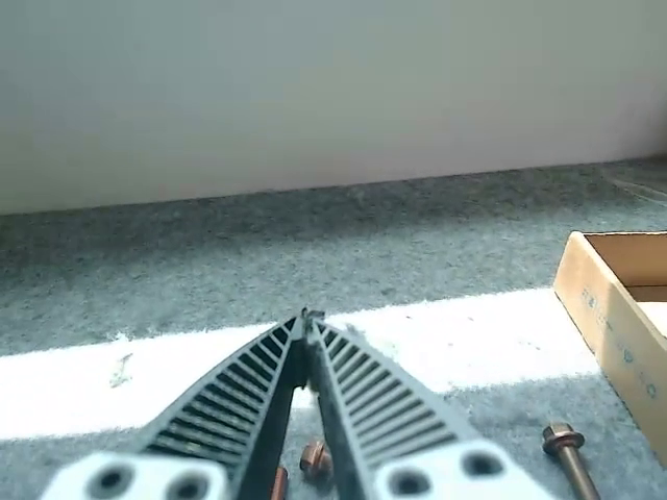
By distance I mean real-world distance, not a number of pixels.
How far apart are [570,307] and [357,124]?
0.833 ft

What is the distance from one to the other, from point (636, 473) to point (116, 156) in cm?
45.1

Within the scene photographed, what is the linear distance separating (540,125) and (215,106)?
0.334m

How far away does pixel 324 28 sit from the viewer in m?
0.408

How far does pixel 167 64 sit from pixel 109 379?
0.862ft

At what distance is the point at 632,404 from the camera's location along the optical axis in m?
0.259

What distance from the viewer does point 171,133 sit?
0.434 meters

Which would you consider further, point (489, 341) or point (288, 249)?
point (288, 249)

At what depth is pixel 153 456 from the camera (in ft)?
0.250

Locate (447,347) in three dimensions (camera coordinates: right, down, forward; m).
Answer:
(0.074, 0.063, 0.304)

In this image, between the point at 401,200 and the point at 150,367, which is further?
the point at 401,200

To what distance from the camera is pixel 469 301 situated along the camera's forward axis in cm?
34.1

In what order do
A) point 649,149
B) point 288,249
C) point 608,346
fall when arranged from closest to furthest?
point 608,346, point 288,249, point 649,149

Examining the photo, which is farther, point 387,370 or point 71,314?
point 71,314

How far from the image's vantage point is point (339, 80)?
435mm

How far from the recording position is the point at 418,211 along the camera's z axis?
0.449m

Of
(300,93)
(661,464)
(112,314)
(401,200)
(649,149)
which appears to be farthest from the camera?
(649,149)

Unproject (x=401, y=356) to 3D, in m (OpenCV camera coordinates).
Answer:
(0.043, 0.068, 0.298)

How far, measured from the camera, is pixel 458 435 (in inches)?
3.20

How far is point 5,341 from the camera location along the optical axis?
1.019ft

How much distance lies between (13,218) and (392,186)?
0.366 metres

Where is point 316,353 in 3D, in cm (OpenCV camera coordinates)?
(-0.4, 2.5, 11.4)

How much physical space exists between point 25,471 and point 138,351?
8.6cm
